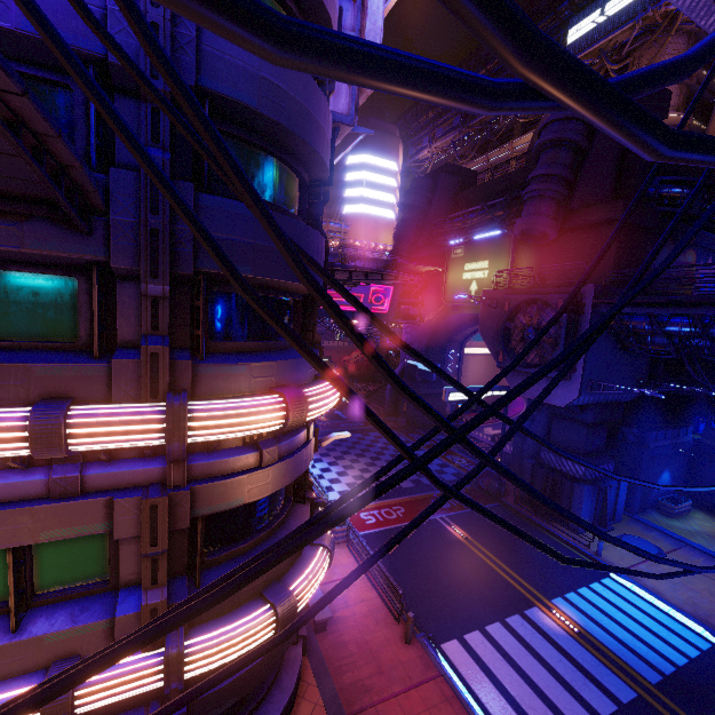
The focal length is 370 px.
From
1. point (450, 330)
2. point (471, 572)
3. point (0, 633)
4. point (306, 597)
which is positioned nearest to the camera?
point (0, 633)

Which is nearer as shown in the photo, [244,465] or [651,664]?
[244,465]

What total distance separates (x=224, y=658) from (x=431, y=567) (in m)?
12.0

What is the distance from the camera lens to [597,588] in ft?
53.2

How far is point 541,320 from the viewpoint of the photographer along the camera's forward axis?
19367mm

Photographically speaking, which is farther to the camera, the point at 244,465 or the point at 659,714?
the point at 659,714

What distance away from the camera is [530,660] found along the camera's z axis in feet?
41.0

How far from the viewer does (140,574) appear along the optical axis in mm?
7187

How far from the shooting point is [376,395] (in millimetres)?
49025

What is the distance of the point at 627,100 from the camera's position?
1.40 m

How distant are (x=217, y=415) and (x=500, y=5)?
6475mm

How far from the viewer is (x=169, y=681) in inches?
263

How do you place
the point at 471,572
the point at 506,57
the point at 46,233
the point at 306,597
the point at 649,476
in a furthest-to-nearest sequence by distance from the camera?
the point at 649,476, the point at 471,572, the point at 306,597, the point at 46,233, the point at 506,57

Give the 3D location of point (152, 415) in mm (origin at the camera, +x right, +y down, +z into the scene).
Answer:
(-3374, 964, 6047)

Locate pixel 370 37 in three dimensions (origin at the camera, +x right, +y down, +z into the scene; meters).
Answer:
(0.37, -9.33, 10.72)

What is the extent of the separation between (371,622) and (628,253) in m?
24.0

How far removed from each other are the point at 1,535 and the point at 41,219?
5.03 m

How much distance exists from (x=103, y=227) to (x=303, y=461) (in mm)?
6444

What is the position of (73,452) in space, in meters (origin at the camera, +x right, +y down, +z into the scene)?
(-4.64, 1.56, 6.00)

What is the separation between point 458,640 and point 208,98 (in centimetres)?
1729

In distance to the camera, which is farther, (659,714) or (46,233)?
(659,714)

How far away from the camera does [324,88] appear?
10309 millimetres

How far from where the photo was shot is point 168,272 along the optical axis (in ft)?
20.0
